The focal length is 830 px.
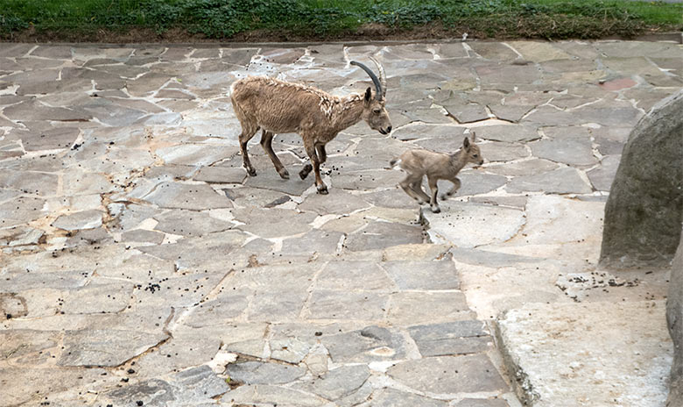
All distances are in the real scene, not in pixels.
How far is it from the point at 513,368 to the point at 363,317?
147 centimetres

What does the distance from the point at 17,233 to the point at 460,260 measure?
4.55m

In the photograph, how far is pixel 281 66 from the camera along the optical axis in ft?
45.0

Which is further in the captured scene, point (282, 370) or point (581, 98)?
point (581, 98)

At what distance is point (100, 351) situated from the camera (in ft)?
19.2

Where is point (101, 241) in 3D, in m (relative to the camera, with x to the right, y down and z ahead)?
(-2.40, 0.38, 8.32)

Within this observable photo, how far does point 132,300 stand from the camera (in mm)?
6863

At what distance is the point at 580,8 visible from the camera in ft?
49.1

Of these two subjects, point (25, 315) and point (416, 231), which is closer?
point (25, 315)

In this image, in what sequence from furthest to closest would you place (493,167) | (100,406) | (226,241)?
(493,167)
(226,241)
(100,406)

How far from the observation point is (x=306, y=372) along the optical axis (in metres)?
5.36

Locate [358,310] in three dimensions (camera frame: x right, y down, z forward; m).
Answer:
(0.13, 0.80, 6.26)

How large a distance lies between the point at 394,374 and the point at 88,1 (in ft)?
41.7

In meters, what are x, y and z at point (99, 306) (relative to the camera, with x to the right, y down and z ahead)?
(-1.96, 0.83, 6.73)

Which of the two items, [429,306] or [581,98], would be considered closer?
[429,306]

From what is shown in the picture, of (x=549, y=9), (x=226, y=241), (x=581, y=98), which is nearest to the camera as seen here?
(x=226, y=241)

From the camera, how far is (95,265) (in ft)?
25.4

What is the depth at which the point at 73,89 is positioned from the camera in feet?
42.3

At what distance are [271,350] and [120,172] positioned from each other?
16.6 ft

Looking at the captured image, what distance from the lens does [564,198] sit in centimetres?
871

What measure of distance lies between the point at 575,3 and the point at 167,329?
37.7ft

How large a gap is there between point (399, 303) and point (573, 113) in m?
6.07

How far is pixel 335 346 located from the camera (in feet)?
18.6
